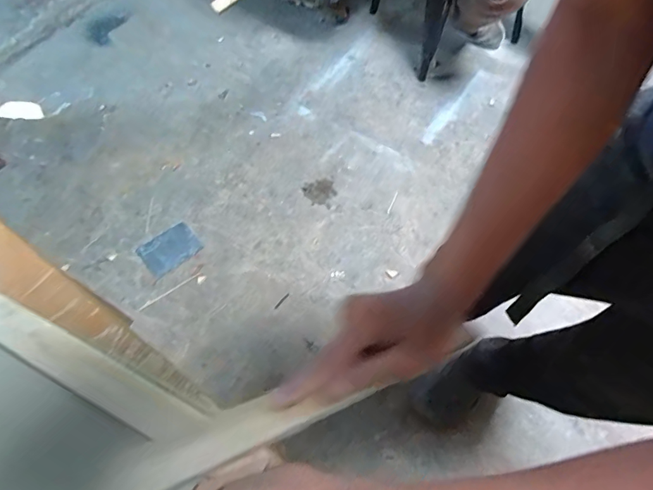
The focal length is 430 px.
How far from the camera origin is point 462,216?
0.333m

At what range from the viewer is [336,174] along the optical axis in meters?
1.339

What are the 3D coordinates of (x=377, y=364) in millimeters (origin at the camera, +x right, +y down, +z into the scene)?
(35, 82, 295)

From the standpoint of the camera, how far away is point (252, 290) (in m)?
1.175

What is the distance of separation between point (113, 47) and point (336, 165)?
1.009 m

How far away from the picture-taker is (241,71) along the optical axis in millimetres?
1540

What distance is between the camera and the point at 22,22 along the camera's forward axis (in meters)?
1.660

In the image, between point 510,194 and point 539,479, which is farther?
point 510,194

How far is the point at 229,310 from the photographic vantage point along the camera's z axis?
3.783ft

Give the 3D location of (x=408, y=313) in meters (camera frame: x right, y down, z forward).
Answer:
(0.059, 0.049, 0.307)

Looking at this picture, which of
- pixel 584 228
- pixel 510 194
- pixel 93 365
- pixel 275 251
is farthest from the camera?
pixel 275 251

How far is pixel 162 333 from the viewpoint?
1.111 meters

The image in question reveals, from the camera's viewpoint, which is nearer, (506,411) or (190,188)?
(506,411)

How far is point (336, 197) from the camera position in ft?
4.279

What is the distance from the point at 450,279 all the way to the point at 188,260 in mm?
1025

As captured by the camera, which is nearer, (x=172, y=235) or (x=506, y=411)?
(x=506, y=411)

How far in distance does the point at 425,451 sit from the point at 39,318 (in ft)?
2.928

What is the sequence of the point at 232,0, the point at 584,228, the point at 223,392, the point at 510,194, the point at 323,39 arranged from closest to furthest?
the point at 510,194 → the point at 584,228 → the point at 232,0 → the point at 223,392 → the point at 323,39

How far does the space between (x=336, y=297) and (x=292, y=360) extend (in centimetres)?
20.6

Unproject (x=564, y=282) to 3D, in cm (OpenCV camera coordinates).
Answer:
(26.8, 4.2, 48.2)

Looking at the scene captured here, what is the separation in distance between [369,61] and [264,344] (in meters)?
1.077

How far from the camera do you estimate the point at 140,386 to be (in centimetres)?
28.6

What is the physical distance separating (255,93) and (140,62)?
18.78 inches
